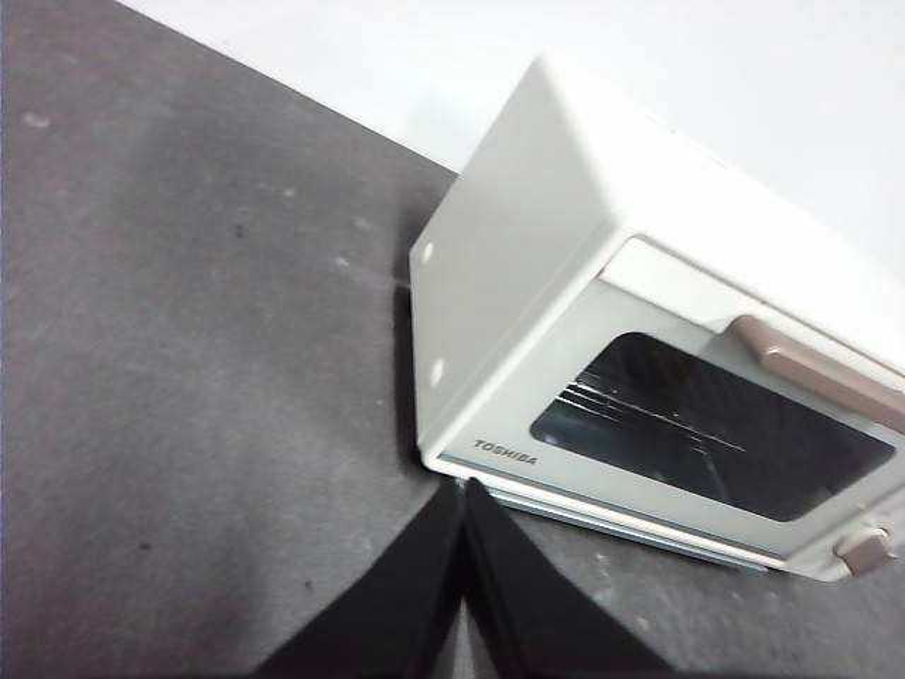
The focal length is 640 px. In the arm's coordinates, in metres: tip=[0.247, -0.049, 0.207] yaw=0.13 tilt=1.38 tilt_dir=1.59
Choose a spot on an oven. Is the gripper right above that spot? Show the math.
Oven: pixel (566, 283)
Going straight down, the gripper lands: below the picture
Offset right in the picture: about 0.060 m
Offset up in the picture: about 0.164 m
Picture right, in the arm's axes = (cos(yaw), sin(yaw)) = (cos(0.13), sin(0.13)) = (0.992, 0.130)
Picture up, in the arm's axes = (-sin(yaw), cos(yaw)) = (-0.130, 0.992)
Move = offset right * picture right + offset up * picture up = 0.060 * (0.992, 0.130) + 0.164 * (-0.130, 0.992) = (0.038, 0.170) m
Goal = tip + move = (0.247, -0.049) + (0.038, 0.170) = (0.285, 0.121) m
Length of the move = sqrt(0.038^2 + 0.170^2) = 0.174 m
Lined up (within 0.02 m)? 0.174 >= 0.02, so no
